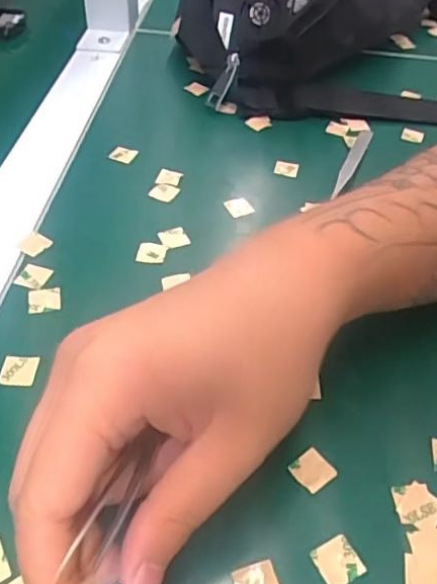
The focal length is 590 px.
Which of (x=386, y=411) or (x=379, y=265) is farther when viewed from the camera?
(x=386, y=411)

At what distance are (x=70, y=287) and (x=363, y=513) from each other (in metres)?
0.177

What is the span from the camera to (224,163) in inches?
15.74

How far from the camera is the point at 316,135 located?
0.427 meters

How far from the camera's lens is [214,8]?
429mm

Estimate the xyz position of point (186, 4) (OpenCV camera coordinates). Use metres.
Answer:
(-0.026, -0.237, 0.472)

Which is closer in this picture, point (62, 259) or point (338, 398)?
point (338, 398)

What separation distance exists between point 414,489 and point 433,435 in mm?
30

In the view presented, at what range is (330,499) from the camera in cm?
23.7

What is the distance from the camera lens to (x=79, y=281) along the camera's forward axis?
0.314 meters

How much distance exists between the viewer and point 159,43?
1.709ft

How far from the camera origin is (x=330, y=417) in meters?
0.260

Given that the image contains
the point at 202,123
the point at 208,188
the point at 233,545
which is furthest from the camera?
the point at 202,123

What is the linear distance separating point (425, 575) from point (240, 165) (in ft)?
0.871

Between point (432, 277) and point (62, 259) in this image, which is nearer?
point (432, 277)

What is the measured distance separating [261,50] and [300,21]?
3.6 cm

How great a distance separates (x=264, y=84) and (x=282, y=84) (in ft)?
0.055

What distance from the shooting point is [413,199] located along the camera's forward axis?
0.803 ft

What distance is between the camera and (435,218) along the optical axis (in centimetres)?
24.5

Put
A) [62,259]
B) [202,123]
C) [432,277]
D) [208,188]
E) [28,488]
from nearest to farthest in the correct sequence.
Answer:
1. [28,488]
2. [432,277]
3. [62,259]
4. [208,188]
5. [202,123]

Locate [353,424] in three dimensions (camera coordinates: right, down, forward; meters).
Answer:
(0.059, 0.057, 0.260)

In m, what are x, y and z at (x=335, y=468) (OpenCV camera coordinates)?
(0.048, 0.072, 0.246)

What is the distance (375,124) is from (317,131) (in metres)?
0.048
